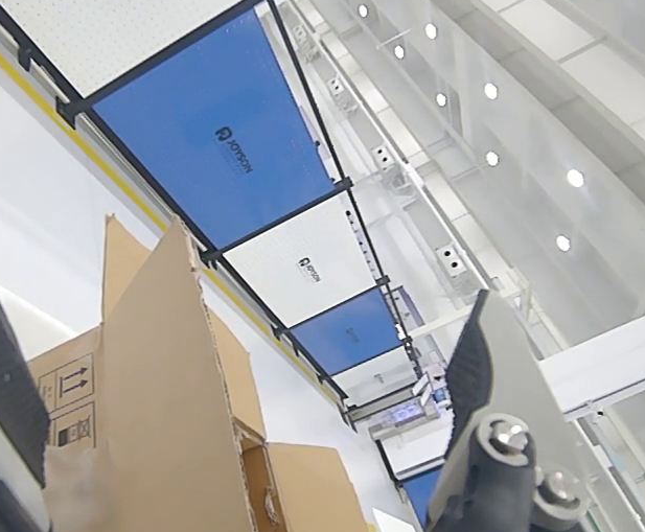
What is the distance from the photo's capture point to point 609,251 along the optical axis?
26.079ft

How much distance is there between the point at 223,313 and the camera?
3.315m

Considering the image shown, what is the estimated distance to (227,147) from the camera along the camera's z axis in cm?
280.4

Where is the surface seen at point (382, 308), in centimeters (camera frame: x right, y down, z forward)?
(54.4, 39.9, 481.6)

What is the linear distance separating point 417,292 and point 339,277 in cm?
451.0

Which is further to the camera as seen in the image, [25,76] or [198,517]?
[25,76]

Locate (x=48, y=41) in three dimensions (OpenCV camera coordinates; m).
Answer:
(-1.189, -0.998, 2.008)

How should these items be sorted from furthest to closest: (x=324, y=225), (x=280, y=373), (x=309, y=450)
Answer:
(x=280, y=373) > (x=324, y=225) > (x=309, y=450)

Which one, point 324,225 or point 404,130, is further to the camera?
point 404,130

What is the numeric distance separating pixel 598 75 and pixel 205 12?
669.8 cm

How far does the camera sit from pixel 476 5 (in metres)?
8.416

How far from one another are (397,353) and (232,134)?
402.1 centimetres

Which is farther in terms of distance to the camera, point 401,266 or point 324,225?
point 401,266

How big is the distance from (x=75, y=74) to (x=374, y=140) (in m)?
7.336

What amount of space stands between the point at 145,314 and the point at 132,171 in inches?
105.86

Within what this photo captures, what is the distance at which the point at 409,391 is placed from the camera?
6.741 metres

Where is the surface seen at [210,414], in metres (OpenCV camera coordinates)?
(-0.047, 0.064, 0.209)

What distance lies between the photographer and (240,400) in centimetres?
55.9

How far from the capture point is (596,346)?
7.095m

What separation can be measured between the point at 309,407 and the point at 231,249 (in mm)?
1917

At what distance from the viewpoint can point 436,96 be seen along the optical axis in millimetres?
9716

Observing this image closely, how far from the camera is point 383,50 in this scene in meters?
9.890

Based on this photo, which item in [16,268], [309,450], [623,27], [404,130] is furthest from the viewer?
[404,130]
